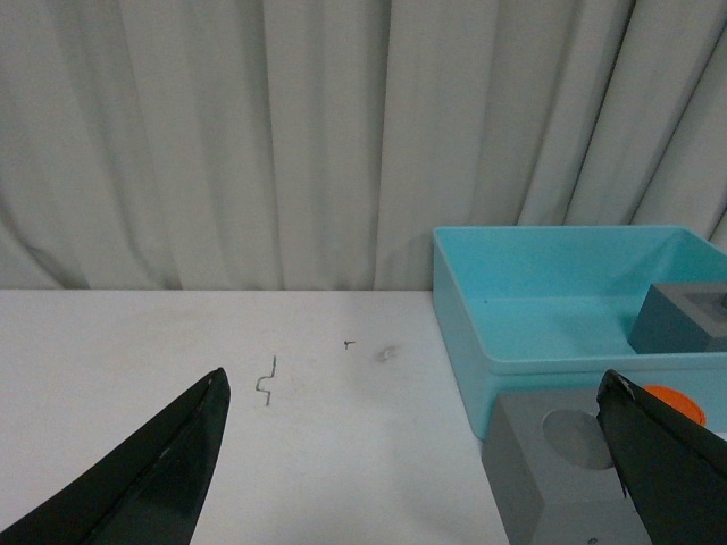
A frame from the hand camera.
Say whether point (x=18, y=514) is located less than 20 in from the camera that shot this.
yes
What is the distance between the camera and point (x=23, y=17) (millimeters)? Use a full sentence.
Seen from the camera, point (x=23, y=17) lies at a depth of 401 mm.
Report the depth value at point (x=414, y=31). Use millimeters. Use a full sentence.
In camera coordinates, point (x=414, y=31) has a depth of 408 mm.
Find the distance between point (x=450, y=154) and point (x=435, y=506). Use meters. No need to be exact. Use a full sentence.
The direct distance between point (x=450, y=154) and point (x=435, y=506) works out to 0.34 m.
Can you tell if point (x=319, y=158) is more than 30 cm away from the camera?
yes
